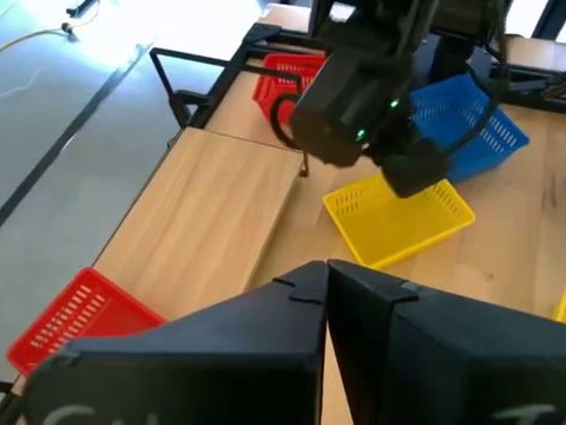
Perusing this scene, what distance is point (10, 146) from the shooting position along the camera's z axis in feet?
6.477

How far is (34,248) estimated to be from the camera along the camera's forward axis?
1.619 metres

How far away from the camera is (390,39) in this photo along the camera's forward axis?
0.883 feet

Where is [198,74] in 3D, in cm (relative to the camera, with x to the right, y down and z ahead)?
(-41.3, -67.5, 188.4)

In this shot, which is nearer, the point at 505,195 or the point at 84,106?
the point at 505,195

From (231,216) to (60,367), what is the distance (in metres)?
0.475

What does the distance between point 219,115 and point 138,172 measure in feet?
4.163

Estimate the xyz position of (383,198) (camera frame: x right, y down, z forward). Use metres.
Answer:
(0.143, -0.019, 0.538)

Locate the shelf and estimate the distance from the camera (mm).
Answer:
(218, 196), 525 mm

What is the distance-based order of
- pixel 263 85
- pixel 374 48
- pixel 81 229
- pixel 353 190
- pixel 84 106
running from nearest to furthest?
pixel 374 48
pixel 353 190
pixel 263 85
pixel 81 229
pixel 84 106

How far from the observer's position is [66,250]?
5.238ft

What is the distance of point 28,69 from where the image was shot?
7.628 feet

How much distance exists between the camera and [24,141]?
198.4 centimetres

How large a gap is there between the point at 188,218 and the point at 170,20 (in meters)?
2.375

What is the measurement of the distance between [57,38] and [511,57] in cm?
271.9

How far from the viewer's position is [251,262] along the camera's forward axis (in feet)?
1.554

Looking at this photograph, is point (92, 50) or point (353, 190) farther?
point (92, 50)

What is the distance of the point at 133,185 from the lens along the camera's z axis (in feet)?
5.719
